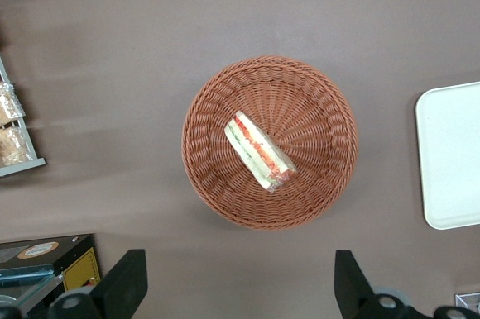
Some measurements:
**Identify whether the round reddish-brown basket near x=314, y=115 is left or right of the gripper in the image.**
From what I can see, right.

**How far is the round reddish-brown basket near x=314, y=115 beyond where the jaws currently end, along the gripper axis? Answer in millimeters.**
415 mm in the pointing direction.

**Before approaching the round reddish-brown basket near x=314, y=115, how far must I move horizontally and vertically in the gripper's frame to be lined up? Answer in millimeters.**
It's 99 mm to the right and 49 mm up in the gripper's frame.

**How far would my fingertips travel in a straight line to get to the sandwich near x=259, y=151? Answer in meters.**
Approximately 0.33 m.

